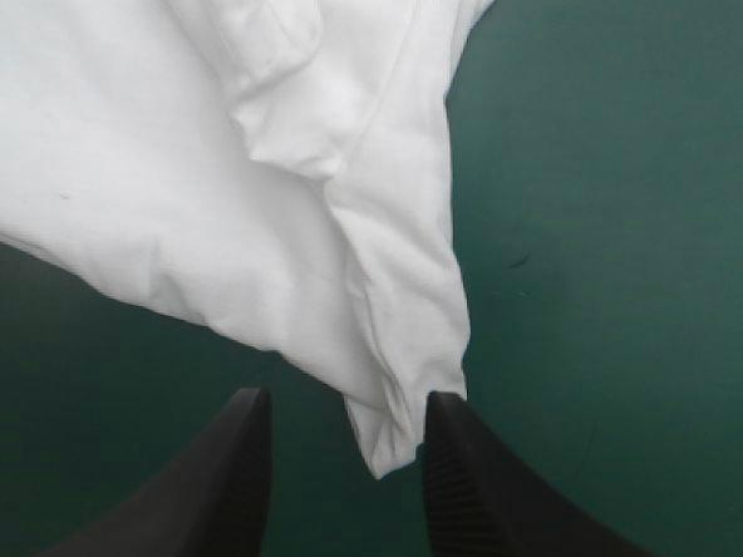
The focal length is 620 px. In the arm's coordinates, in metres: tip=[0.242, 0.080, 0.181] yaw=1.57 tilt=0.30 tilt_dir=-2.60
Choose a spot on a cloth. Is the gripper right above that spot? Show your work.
Cloth: pixel (231, 162)
Going straight down, the gripper lands at: (379, 351)
Offset right in the picture ≈ -0.055 m
Offset up in the picture ≈ 0.058 m
Picture right, in the arm's axes = (cos(yaw), sin(yaw)) = (cos(1.57), sin(1.57)) = (0.001, 1.000)
Picture up, in the arm's axes = (-sin(yaw), cos(yaw)) = (-1.000, 0.001)
Move = offset right × picture right + offset up × picture up = -0.055 × (0.001, 1.000) + 0.058 × (-1.000, 0.001) = (-0.058, -0.055) m
New position = tip + move = (0.242, 0.080) + (-0.058, -0.055) = (0.184, 0.025) m
Length of the move = √((-0.058)² + (-0.055)²) = 0.080 m
Lined up (within 0.02 m)? 0.080 ≥ 0.02, so no
